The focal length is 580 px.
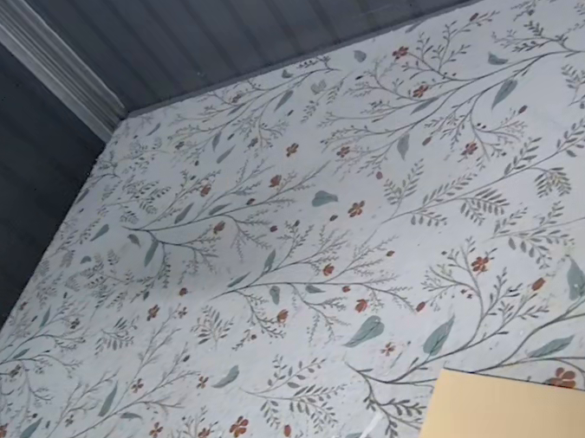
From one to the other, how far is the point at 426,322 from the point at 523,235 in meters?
0.089

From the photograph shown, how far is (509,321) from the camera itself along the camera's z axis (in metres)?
0.361

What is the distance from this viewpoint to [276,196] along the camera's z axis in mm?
603

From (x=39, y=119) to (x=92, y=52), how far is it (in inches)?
4.81

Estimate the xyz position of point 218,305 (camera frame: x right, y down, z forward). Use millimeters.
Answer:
(-66, 79, 549)

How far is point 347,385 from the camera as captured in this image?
40.7 centimetres

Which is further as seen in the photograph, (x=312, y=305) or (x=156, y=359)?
(x=156, y=359)

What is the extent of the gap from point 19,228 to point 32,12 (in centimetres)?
28.8

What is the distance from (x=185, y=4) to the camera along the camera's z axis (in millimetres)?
811

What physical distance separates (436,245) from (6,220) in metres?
0.673

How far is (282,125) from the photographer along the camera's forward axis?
2.225 feet

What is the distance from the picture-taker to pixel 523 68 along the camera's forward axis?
1.649ft

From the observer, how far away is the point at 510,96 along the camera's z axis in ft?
1.607

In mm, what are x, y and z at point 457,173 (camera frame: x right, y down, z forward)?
(135, -33, 472)

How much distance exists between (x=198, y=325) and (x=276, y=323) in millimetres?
93

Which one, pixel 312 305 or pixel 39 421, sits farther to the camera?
pixel 39 421

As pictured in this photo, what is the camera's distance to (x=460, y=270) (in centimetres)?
40.9

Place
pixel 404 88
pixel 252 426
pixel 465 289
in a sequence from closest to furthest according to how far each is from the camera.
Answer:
pixel 465 289
pixel 252 426
pixel 404 88

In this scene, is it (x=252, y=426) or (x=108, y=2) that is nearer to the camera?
(x=252, y=426)

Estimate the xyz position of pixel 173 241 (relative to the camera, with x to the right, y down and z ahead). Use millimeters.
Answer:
(-127, 28, 668)

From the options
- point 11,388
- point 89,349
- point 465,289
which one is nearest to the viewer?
point 465,289

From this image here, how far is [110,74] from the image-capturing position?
3.205 ft

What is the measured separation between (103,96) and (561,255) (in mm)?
806
